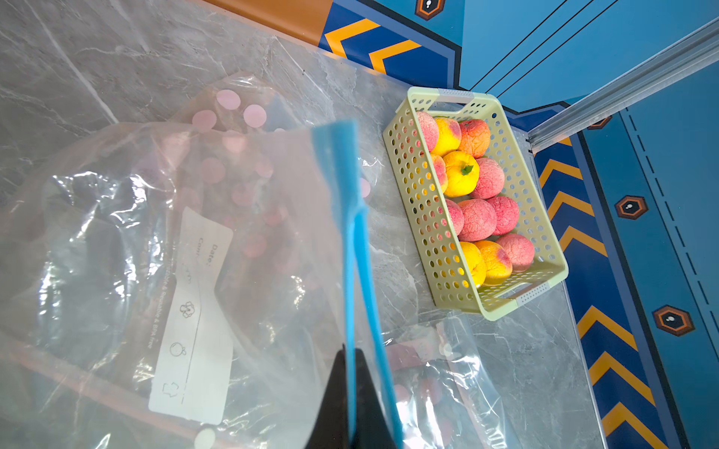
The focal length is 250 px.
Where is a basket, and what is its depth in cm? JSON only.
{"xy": [493, 301], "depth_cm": 32.7}
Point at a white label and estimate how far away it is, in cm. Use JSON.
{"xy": [200, 403], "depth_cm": 22.6}
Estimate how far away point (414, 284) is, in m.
0.360
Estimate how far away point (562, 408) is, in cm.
41.5
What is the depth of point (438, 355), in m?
0.339
